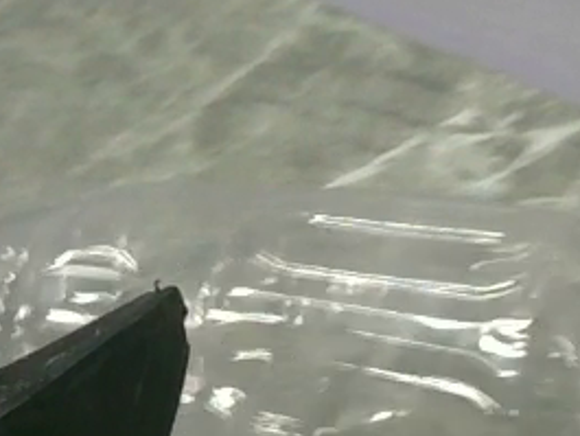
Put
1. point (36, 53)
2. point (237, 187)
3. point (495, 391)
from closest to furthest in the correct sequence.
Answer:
point (495, 391) < point (237, 187) < point (36, 53)

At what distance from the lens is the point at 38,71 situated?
34.3cm

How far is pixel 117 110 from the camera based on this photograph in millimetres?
313

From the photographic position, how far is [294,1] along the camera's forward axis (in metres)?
0.310

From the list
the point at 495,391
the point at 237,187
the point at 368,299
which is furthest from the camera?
the point at 237,187

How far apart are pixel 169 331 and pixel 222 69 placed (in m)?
0.167

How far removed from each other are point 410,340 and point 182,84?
5.04 inches

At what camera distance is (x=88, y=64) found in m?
0.333

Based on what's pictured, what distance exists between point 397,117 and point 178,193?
66mm

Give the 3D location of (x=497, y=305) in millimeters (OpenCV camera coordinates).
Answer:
(48, 20, 215)

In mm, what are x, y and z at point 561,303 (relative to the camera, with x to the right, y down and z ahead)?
(61, 19, 208)

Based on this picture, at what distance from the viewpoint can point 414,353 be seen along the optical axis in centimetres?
21.8

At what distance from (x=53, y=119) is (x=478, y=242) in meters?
0.158

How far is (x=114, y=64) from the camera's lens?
0.327 m

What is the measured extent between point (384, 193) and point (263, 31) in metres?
0.085

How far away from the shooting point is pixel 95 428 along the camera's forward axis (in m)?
0.123

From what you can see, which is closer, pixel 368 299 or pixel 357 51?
pixel 368 299

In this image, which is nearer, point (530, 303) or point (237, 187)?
point (530, 303)

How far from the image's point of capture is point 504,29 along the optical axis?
244mm

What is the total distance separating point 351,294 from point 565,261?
5.3 centimetres

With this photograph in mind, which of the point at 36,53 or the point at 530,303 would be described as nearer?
the point at 530,303

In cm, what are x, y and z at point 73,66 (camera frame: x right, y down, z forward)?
(-7.1, -5.1, 33.6)

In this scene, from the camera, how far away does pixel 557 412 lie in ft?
0.639
